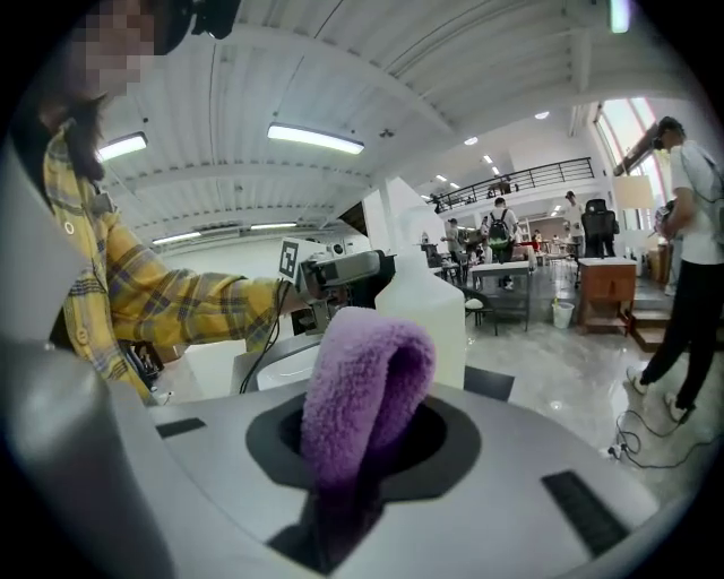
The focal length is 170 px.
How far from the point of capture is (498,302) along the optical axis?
6.456 ft

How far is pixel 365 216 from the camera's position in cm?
402.0

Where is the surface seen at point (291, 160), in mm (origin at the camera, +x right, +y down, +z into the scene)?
(-1204, -2106, 2239)

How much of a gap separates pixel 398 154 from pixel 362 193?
1.256 m

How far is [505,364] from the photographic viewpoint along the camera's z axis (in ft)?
4.007

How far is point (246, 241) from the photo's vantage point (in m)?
4.457

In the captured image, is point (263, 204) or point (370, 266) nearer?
point (370, 266)

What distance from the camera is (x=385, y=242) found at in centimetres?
419.9

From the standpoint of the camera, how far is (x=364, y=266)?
0.184 meters

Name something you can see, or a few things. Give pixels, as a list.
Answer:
- fluffy purple cloth (368, 380)

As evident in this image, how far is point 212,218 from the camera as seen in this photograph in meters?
2.969

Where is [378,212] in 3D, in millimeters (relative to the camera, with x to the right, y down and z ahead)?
(308, -1963, 4052)

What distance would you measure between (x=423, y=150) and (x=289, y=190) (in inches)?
109.00

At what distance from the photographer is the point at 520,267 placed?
1534mm

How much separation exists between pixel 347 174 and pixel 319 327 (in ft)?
11.995

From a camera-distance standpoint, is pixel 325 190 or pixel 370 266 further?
pixel 325 190

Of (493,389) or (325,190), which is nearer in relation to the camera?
(493,389)

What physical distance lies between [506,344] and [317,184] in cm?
421.6
